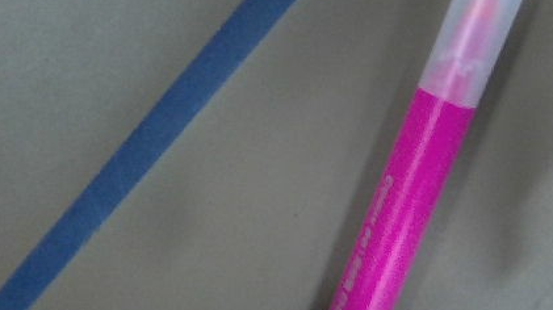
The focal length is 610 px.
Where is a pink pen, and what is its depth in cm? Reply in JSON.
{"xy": [405, 222], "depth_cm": 15.3}
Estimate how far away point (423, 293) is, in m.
0.169
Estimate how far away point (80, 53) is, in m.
0.162
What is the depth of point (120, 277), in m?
0.175
